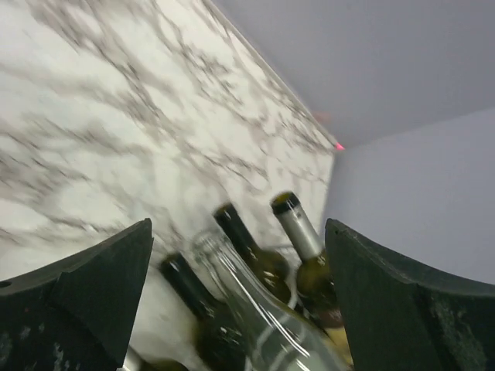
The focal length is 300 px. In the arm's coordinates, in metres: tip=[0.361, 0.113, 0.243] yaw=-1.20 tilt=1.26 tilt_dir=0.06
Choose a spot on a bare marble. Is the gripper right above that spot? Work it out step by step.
Bare marble: pixel (141, 111)
Where the gripper would land: (90, 250)
Offset right in the picture: about 0.037 m
Offset up in the picture: about 0.170 m
Picture right, in the arm's axes = (cos(yaw), sin(yaw)) = (cos(-1.20), sin(-1.20)) = (0.362, -0.932)
Picture up, in the arm's axes = (-sin(yaw), cos(yaw)) = (0.932, 0.362)
Move = offset right * picture right + offset up * picture up = 0.037 * (0.362, -0.932) + 0.170 * (0.932, 0.362) = (0.172, 0.027) m
New position = tip + move = (0.361, 0.113) + (0.172, 0.027) = (0.533, 0.140) m
Distance to move = sqrt(0.172^2 + 0.027^2) = 0.174 m
Lined up (within 0.02 m)? 0.174 >= 0.02, so no
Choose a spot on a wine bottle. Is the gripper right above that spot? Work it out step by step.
Wine bottle: pixel (317, 294)
Where the gripper would land: (90, 250)
Offset right in the picture: about 0.175 m
Offset up in the picture: about -0.046 m
Picture right, in the arm's axes = (cos(yaw), sin(yaw)) = (cos(-1.20), sin(-1.20)) = (0.362, -0.932)
Picture up, in the arm's axes = (-sin(yaw), cos(yaw)) = (0.932, 0.362)
Move = offset right * picture right + offset up * picture up = 0.175 * (0.362, -0.932) + (-0.046) * (0.932, 0.362) = (0.020, -0.180) m
New position = tip + move = (0.361, 0.113) + (0.020, -0.180) = (0.381, -0.067) m
Distance to move = sqrt(0.020^2 + (-0.180)^2) = 0.181 m
Lined up (within 0.02 m)? 0.181 >= 0.02, so no
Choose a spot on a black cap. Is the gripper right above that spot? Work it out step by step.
Black cap: pixel (284, 201)
Where the gripper would land: (90, 250)
Offset right in the picture: about 0.128 m
Offset up in the picture: about 0.045 m
Picture right, in the arm's axes = (cos(yaw), sin(yaw)) = (cos(-1.20), sin(-1.20)) = (0.362, -0.932)
Picture up, in the arm's axes = (-sin(yaw), cos(yaw)) = (0.932, 0.362)
Move = offset right * picture right + offset up * picture up = 0.128 * (0.362, -0.932) + 0.045 * (0.932, 0.362) = (0.088, -0.103) m
New position = tip + move = (0.361, 0.113) + (0.088, -0.103) = (0.449, 0.010) m
Distance to move = sqrt(0.088^2 + (-0.103)^2) = 0.135 m
Lined up (within 0.02 m)? 0.135 >= 0.02, so no
